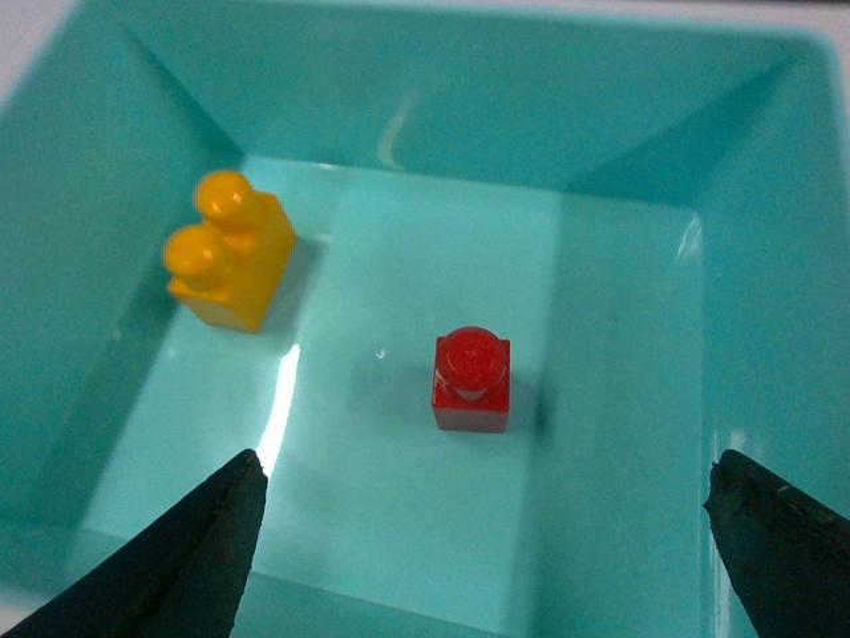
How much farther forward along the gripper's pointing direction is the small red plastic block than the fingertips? 9.6 cm
